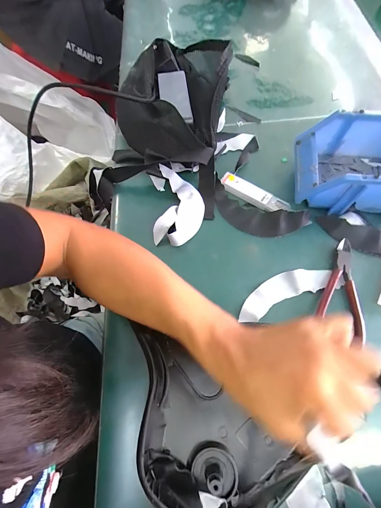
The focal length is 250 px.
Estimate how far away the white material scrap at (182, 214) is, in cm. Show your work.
Opposite edges: (173, 169), (177, 246)
Actual size ≈ 11.6 cm
Size in pixels = √((177 - 173)² + (246 - 169)²) = 77 px
Distance from the camera = focal length × actual size / size in pixels = 250 × 11.6 / 77 = 37.7 cm
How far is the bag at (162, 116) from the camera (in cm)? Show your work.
Opposite edges: (166, 39), (166, 159)
Actual size ≈ 19.6 cm
Size in pixels = 159 - 39 = 120 px
Distance from the camera = focal length × actual size / size in pixels = 250 × 19.6 / 120 = 40.8 cm
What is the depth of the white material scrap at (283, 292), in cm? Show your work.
Opposite edges: (238, 318), (331, 271)
Actual size ≈ 13.5 cm
Size in pixels = √((331 - 238)² + (318 - 271)²) = 104 px
Distance from the camera = focal length × actual size / size in pixels = 250 × 13.5 / 104 = 32.5 cm
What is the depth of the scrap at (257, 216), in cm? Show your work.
Opposite edges: (215, 187), (310, 223)
Actual size ≈ 14.9 cm
Size in pixels = √((310 - 215)² + (223 - 187)²) = 102 px
Distance from the camera = focal length × actual size / size in pixels = 250 × 14.9 / 102 = 36.5 cm
